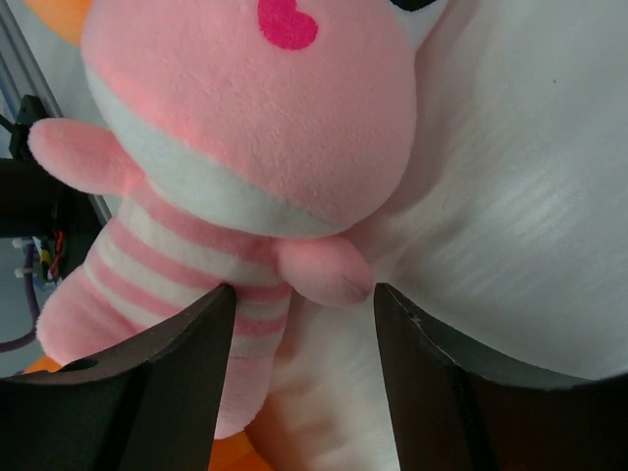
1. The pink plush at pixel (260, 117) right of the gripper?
no
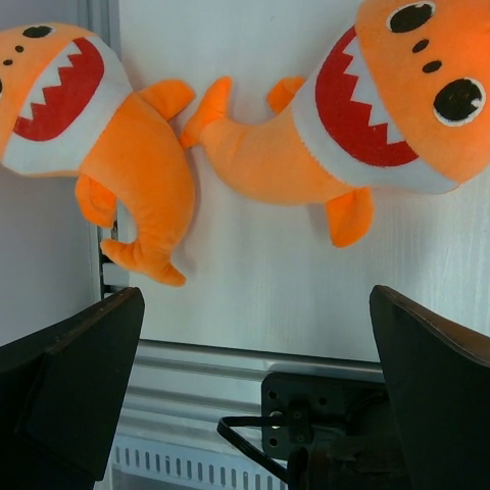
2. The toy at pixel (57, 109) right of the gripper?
no
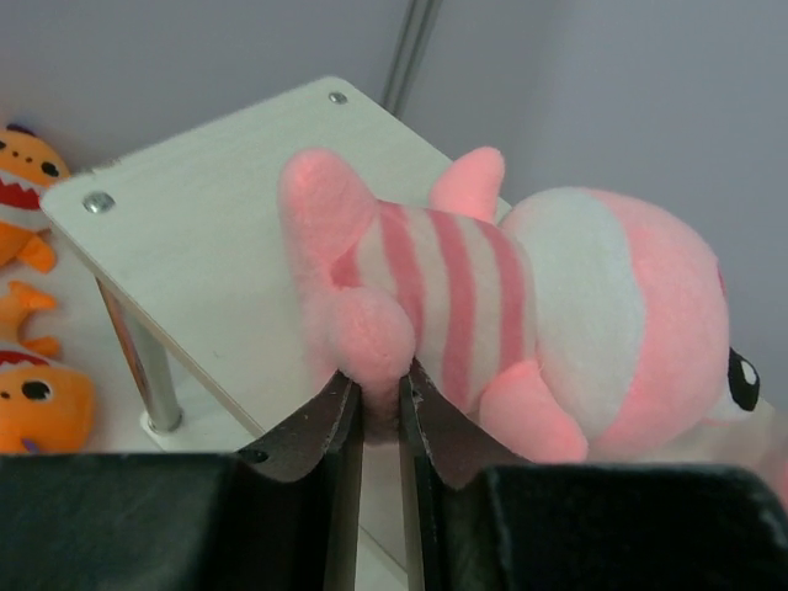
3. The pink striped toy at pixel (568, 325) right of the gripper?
yes
